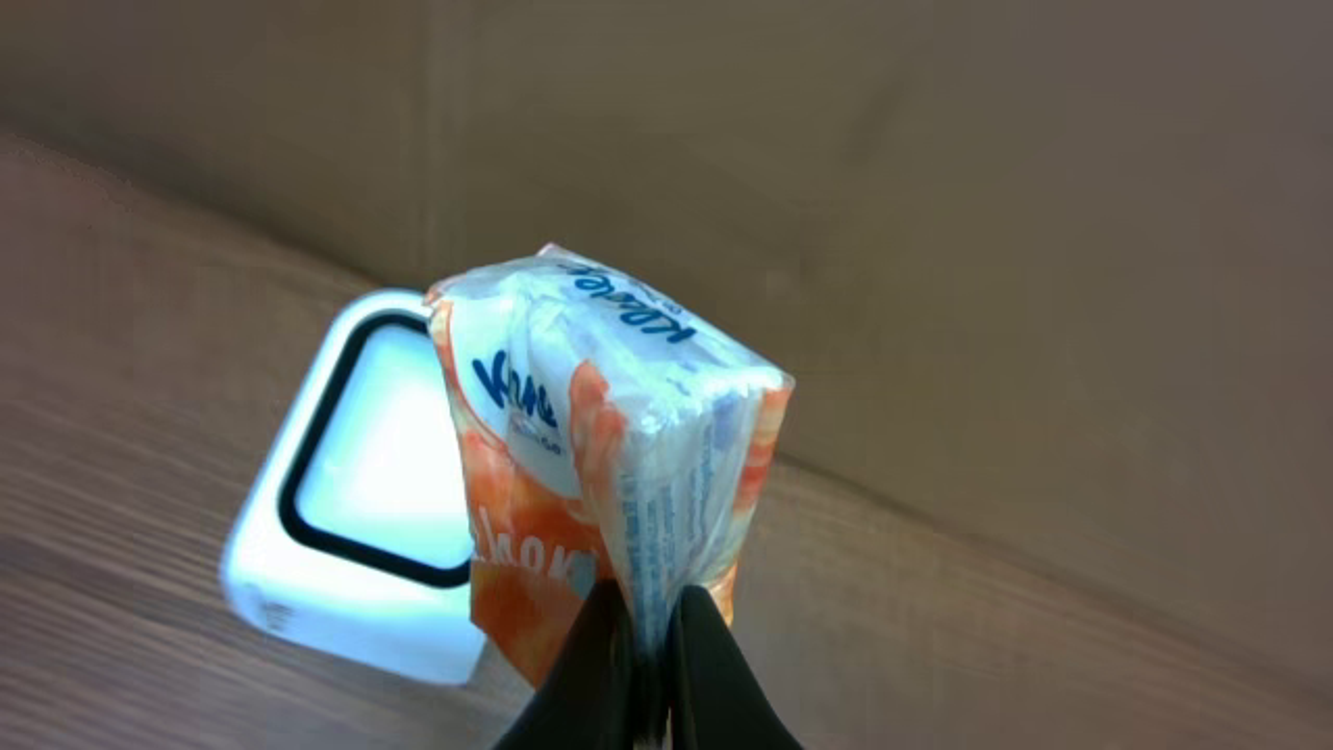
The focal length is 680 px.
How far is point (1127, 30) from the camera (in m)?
0.169
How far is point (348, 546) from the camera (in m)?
0.223
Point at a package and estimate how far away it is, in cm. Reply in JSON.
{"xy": [617, 407], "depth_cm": 6.9}
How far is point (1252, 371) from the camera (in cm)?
24.0
